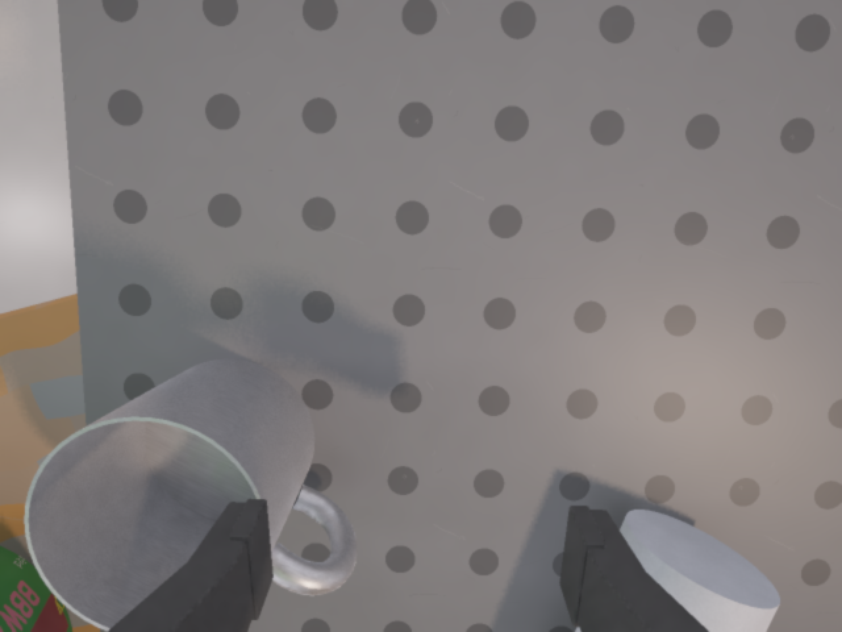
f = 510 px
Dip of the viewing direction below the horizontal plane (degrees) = 81
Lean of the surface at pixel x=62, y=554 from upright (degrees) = 0
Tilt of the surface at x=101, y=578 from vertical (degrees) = 0
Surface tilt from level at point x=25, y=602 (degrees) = 62
